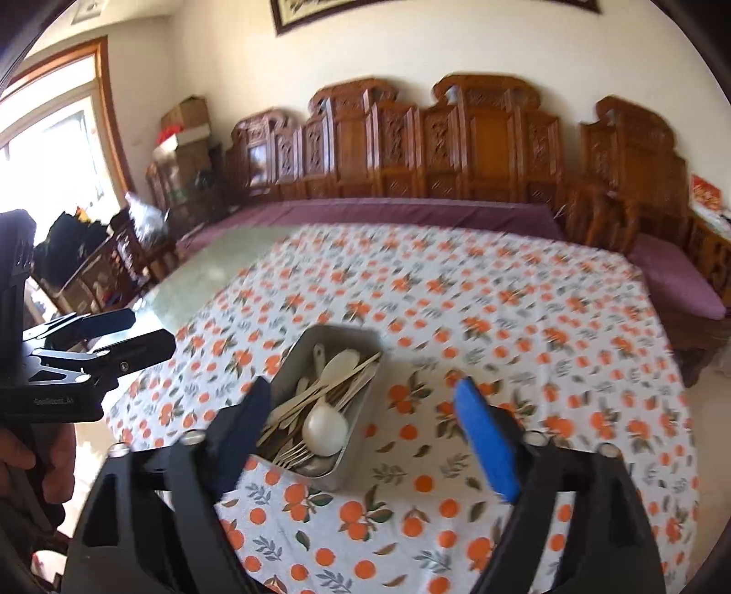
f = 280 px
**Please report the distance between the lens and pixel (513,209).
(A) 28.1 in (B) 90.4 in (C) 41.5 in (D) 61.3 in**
(C)

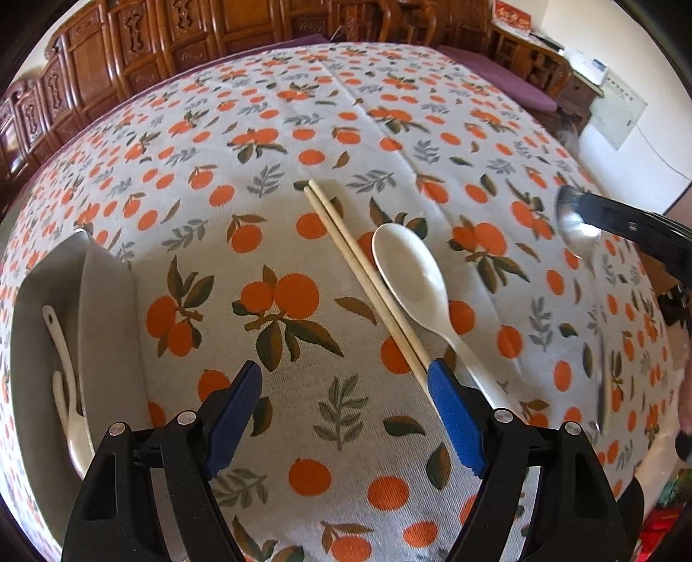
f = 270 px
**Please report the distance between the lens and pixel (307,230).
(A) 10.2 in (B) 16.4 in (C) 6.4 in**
(C)

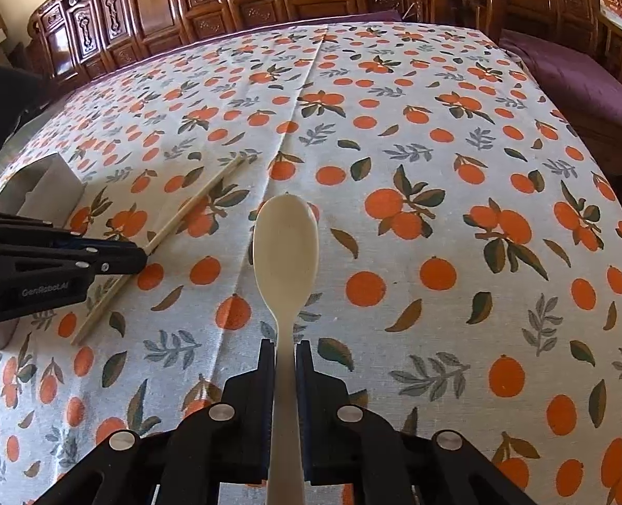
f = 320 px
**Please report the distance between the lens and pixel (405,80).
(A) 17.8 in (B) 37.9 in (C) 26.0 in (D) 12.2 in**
(D)

